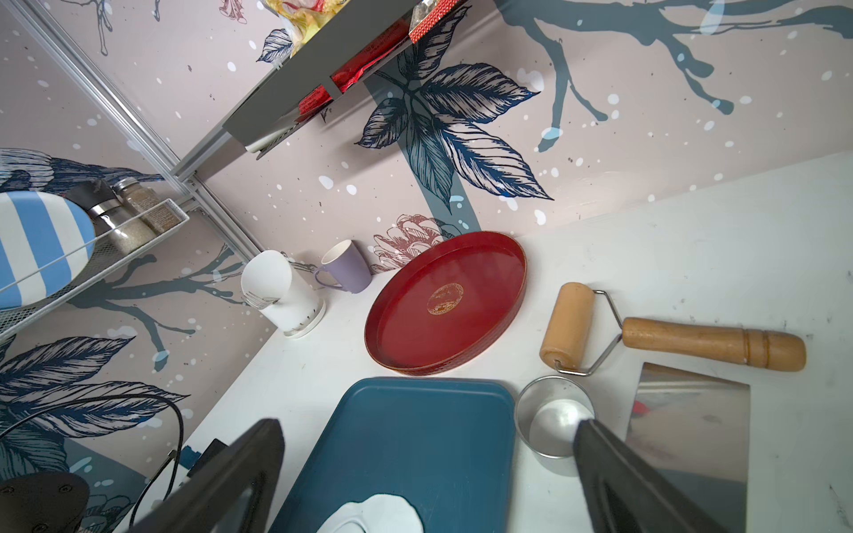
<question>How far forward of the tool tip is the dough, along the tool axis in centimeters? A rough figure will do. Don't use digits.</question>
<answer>Ten centimetres</answer>
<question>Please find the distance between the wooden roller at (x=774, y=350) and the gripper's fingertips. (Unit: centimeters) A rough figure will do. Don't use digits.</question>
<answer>Thirty centimetres</answer>
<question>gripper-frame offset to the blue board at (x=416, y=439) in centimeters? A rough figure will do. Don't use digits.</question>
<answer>Two centimetres to the left, then twenty-four centimetres down, then sixteen centimetres forward</answer>
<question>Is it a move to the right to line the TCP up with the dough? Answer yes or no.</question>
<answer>No</answer>
